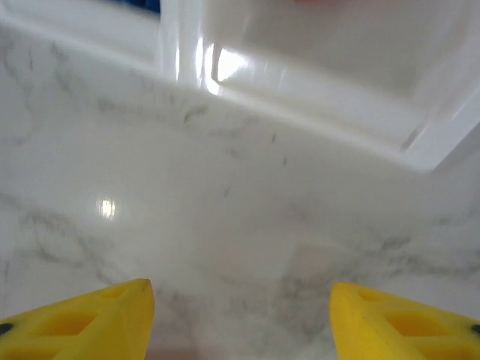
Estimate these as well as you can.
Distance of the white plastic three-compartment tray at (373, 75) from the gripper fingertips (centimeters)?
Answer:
From the fingertips, the distance to the white plastic three-compartment tray at (373, 75) comes to 13.5 centimetres.
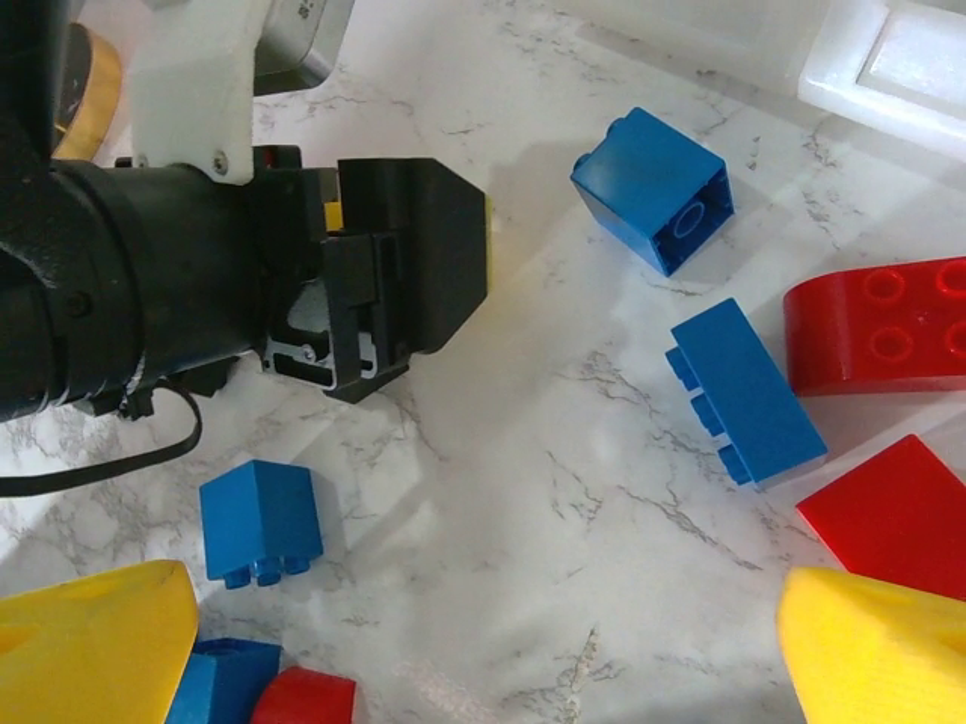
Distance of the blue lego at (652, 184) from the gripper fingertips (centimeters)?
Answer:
From the fingertips, the distance to the blue lego at (652, 184) comes to 13.9 centimetres.
